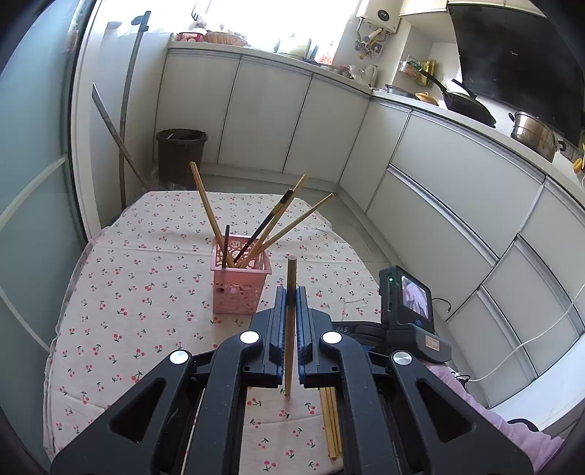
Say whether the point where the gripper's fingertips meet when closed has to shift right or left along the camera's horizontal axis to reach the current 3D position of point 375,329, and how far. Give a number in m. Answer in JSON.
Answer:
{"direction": "right", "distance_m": 0.083}

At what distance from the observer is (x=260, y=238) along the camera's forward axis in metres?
0.308

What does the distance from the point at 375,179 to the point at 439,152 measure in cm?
43.0

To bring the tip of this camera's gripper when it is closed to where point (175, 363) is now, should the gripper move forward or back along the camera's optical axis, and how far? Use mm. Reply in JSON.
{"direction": "back", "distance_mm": 71}

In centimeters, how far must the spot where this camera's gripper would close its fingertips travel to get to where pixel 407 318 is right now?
14.3

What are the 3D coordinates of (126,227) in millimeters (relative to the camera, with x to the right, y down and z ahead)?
(-362, -25, 396)

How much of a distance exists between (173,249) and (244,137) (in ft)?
3.155

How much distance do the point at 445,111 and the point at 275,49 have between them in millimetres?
1294

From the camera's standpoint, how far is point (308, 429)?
0.210 m

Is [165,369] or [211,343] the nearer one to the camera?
[165,369]

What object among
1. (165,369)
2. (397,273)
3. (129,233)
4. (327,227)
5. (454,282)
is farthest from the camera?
(454,282)

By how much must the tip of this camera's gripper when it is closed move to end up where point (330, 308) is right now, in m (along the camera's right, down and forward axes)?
(0.069, 0.092, 0.260)

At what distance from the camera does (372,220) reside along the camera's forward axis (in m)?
1.163

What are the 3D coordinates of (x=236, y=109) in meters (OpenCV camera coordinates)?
(-0.299, -0.692, 1.036)

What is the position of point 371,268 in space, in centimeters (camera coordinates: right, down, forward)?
(36.0, 13.7, 98.2)

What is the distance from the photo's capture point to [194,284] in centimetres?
34.9

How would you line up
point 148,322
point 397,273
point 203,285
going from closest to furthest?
point 397,273
point 148,322
point 203,285

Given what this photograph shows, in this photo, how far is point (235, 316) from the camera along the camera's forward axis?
326 mm

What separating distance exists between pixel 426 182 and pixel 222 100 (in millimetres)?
1070

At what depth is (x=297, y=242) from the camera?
0.512 meters

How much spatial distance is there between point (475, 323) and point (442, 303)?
0.175 metres

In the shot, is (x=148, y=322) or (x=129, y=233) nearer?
(x=148, y=322)

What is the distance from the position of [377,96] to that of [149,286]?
1.391 m

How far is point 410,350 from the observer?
0.512 feet

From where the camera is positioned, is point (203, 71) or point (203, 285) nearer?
point (203, 285)

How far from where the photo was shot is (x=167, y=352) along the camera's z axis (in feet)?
0.791

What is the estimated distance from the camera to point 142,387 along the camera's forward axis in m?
0.046
